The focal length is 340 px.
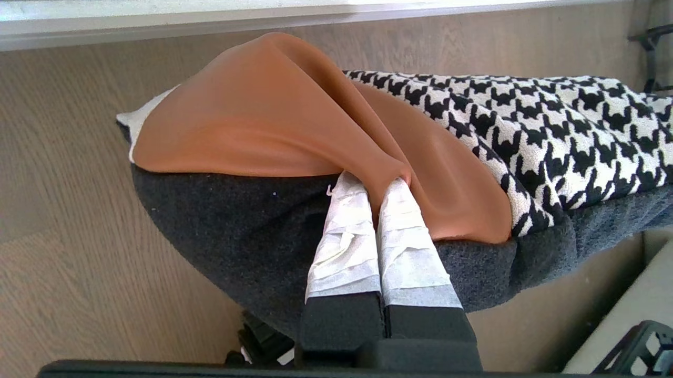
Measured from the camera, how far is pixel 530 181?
0.173m

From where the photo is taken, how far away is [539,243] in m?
0.157

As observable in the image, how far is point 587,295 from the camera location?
142.2 cm

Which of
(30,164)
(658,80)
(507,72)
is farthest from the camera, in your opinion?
(658,80)

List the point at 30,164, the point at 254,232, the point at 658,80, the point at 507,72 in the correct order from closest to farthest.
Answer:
1. the point at 254,232
2. the point at 30,164
3. the point at 507,72
4. the point at 658,80

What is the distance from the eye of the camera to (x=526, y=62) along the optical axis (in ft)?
3.433

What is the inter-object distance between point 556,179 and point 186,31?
534 mm

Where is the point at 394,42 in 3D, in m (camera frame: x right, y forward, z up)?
(0.137, 0.803, 0.354)

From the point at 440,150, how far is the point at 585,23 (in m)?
1.418

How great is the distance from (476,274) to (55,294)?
55.4 centimetres

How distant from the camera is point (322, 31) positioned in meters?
0.693

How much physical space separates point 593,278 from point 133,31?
1.761 metres

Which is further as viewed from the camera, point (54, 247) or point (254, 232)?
point (54, 247)

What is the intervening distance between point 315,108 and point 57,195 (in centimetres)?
49.7

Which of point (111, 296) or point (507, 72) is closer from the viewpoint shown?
point (111, 296)

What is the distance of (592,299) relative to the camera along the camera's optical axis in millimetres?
1454

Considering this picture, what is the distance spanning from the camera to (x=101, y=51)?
479mm

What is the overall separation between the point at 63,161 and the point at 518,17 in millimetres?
1146

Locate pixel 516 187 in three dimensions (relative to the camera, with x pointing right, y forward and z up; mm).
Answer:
(86, 164, 3)

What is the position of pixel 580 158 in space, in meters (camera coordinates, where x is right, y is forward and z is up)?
(0.129, 0.180, 0.019)

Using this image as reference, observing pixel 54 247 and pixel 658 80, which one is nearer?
pixel 54 247

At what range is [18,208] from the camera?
440 mm

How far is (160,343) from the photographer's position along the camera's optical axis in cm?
54.1
